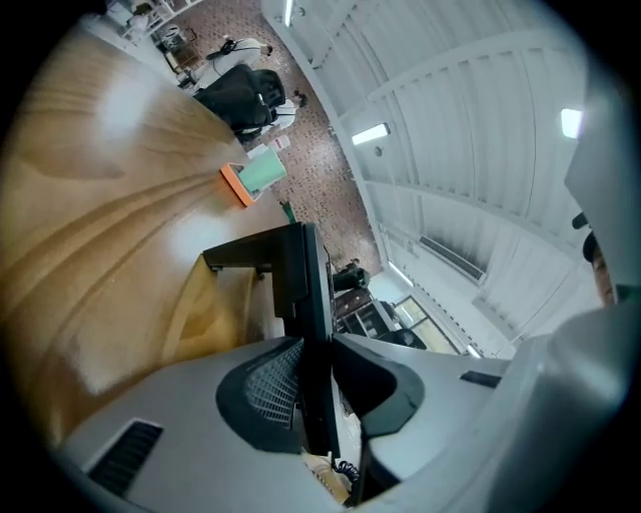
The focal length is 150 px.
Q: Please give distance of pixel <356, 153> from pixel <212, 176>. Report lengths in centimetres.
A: about 392.3 cm
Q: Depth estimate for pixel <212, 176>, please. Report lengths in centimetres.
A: about 19.0 cm
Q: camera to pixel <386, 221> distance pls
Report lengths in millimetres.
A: about 3983 mm
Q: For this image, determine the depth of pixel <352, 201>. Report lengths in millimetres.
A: about 3796 mm
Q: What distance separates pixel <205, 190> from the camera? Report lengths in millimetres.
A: about 160 mm
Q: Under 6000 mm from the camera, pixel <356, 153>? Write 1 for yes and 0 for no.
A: 1
